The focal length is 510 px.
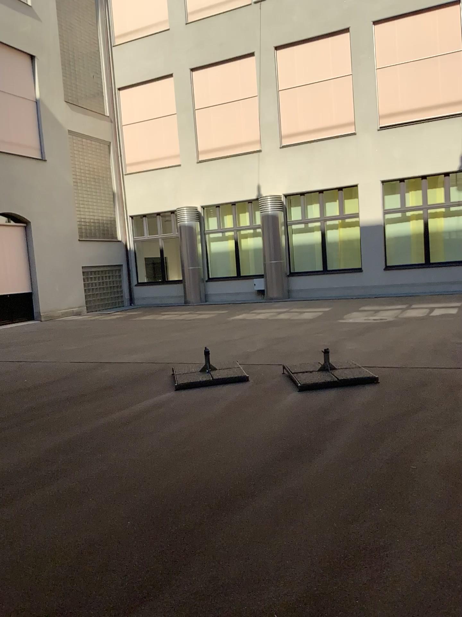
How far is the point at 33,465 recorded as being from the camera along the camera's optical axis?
3982mm

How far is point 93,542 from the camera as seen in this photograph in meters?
2.82

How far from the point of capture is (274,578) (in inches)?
93.4

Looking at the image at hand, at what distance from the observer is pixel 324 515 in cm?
288

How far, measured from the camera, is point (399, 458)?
354cm

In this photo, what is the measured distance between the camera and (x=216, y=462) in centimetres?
375

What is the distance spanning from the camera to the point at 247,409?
4848mm

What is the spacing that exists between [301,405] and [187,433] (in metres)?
1.13

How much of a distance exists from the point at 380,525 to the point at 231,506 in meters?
0.87

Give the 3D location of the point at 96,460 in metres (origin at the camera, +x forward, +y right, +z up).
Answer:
(3.97, -1.05, -1.18)

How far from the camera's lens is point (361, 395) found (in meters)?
4.95

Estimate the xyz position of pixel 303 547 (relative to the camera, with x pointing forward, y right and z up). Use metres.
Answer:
(2.60, 0.36, -1.21)

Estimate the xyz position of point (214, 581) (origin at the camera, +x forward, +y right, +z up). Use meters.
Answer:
(2.40, -0.08, -1.28)

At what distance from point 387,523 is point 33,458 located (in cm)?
279

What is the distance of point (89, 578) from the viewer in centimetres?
251
